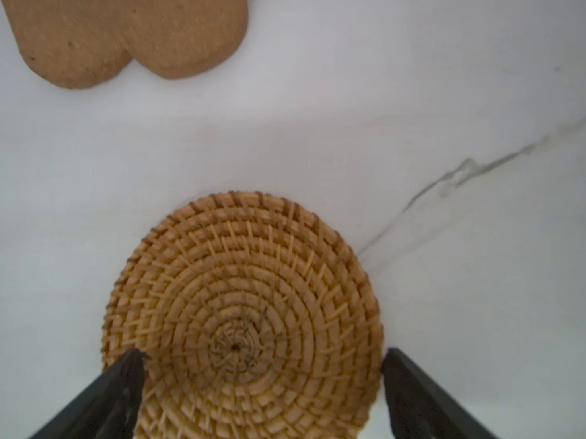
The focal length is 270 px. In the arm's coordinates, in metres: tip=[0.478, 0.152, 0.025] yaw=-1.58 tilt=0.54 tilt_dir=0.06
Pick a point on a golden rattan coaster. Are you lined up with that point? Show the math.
Golden rattan coaster: pixel (244, 316)
Going straight down, the gripper lands at: (263, 367)
Offset right in the image ≈ -0.007 m
Offset up in the image ≈ 0.017 m
Image right, in the arm's axes = (cos(yaw), sin(yaw)) = (cos(-1.58), sin(-1.58)) = (-0.009, -1.000)
Image up, in the arm's axes = (-sin(yaw), cos(yaw)) = (1.000, -0.009)
Move = offset right · image right + offset up · image up = -0.007 · (-0.009, -1.000) + 0.017 · (1.000, -0.009) = (0.017, 0.007) m
Target = tip + move = (0.478, 0.152) + (0.017, 0.007) = (0.495, 0.159) m
Distance to move = √(0.017² + 0.007²) = 0.018 m
Lined up (within 0.02 m)? 0.018 < 0.02, so yes
